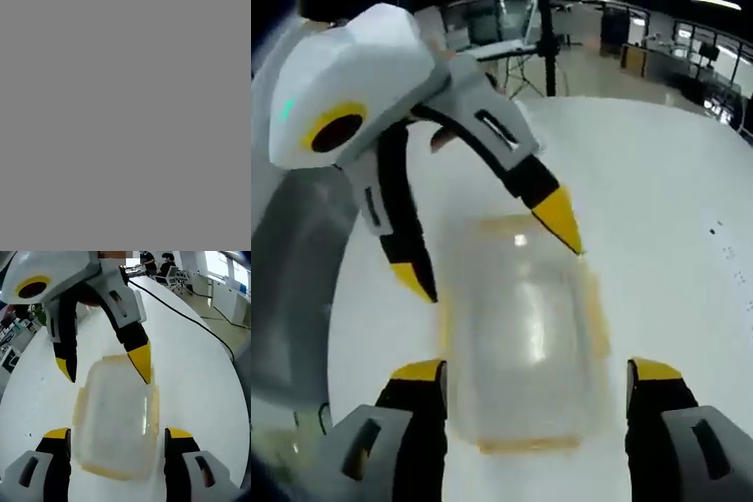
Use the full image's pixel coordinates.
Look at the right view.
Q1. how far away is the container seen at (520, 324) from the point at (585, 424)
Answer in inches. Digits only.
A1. 4.8

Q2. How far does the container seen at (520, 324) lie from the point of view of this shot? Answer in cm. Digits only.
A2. 21.1

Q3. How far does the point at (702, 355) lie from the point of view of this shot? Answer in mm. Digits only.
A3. 146

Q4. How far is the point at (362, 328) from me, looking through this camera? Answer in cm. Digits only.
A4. 23.6

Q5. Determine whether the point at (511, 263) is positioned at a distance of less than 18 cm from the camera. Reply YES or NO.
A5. NO.

